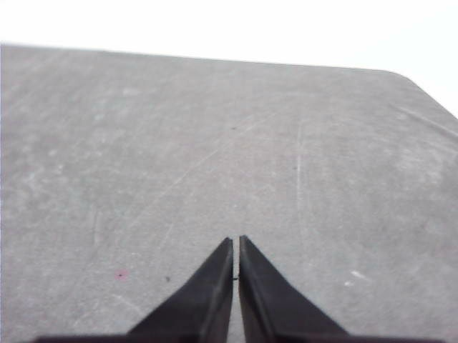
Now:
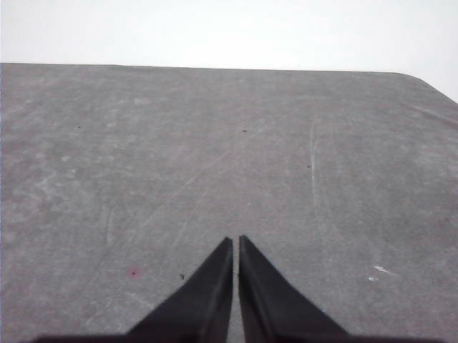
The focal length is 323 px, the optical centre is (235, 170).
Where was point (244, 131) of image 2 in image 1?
[233, 128]
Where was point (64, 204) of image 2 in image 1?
[52, 201]
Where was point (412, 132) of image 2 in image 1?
[396, 135]
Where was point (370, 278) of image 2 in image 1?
[346, 283]
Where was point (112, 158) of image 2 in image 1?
[100, 154]
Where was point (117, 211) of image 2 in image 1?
[104, 211]
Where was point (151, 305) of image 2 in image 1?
[137, 307]
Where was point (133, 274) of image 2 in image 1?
[120, 275]
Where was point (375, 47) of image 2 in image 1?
[366, 44]
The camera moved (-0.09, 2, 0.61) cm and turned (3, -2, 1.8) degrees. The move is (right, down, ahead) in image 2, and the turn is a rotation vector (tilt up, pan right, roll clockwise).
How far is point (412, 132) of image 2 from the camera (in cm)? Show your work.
In image 1: (396, 135)
Lens distortion: small
With the camera's turn undone = (396, 135) rotated by (-3, 2, -1.8) degrees = (409, 146)
Parallax in y = 146 - 132 = 14 px
Pixels from centre = 146 - 170 = -24 px
Depth = (focal length · move down - pixels from centre · move ahead) / parallax = (323 · 2 - (-24) · 0.61) / 14 = (646 - (-14.64)) / 14 = 660.64 / 14 = 47.2 cm
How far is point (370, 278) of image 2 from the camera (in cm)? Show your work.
In image 1: (346, 283)
Lens distortion: small
With the camera's turn undone = (346, 283) rotated by (-3, 2, -1.8) degrees = (365, 300)
Parallax in y = 300 - 278 = 22 px
Pixels from centre = 300 - 170 = 130 px
Depth = (focal length · move down - pixels from centre · move ahead) / parallax = (323 · 2 - 130 · 0.61) / 22 = (646 - 79.3) / 22 = 566.7 / 22 = 25.8 cm
